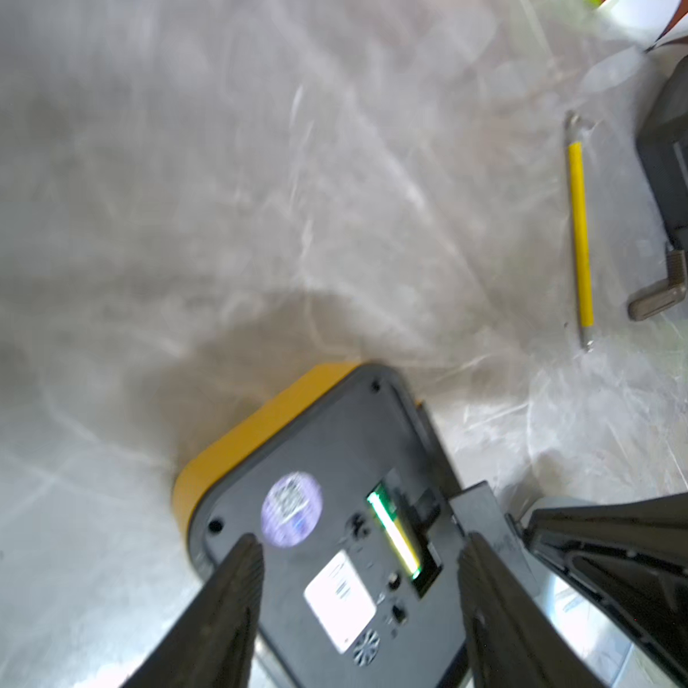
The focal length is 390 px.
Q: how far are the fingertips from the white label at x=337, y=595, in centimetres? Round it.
7 centimetres
